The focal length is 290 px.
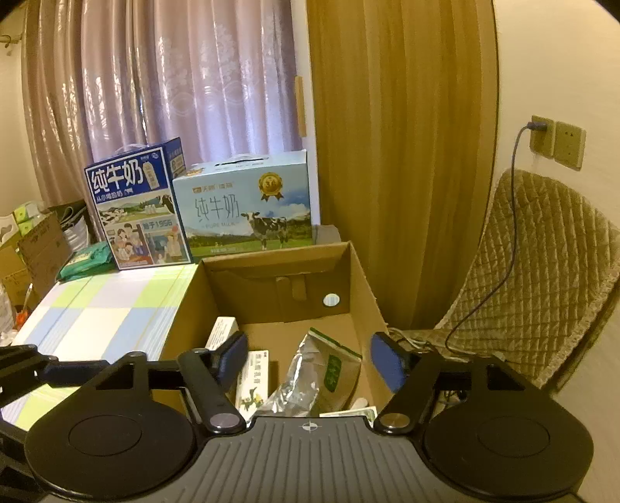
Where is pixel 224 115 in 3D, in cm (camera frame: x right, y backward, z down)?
(-42.0, -126.3, -76.0)

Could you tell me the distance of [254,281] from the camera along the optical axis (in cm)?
40.6

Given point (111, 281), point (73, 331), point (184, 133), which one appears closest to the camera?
point (73, 331)

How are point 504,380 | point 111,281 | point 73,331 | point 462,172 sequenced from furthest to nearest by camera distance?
point 462,172 → point 111,281 → point 73,331 → point 504,380

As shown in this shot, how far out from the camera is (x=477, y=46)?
0.48 meters

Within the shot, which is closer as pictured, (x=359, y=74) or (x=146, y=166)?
(x=146, y=166)

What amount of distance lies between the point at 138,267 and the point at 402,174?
0.69 metres

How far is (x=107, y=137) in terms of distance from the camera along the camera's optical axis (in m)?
1.22

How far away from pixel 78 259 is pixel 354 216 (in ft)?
2.45

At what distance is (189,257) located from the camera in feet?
2.01

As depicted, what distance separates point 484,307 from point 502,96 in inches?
22.53

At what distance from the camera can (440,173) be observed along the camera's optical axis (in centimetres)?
67.3

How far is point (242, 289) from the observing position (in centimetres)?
41.1

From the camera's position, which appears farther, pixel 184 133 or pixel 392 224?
pixel 184 133

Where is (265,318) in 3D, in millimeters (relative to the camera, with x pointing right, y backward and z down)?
(-67, -446, 79)

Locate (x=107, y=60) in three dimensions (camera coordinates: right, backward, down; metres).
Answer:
(-1.090, -0.968, -1.124)

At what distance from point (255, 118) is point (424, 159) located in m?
0.95

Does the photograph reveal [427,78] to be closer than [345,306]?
No

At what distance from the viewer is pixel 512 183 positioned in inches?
19.52

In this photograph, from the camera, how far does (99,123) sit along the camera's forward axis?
1159 millimetres

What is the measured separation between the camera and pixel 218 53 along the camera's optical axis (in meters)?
1.09

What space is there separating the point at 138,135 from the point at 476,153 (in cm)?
151.7

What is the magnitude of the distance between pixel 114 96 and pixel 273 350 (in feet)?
5.25
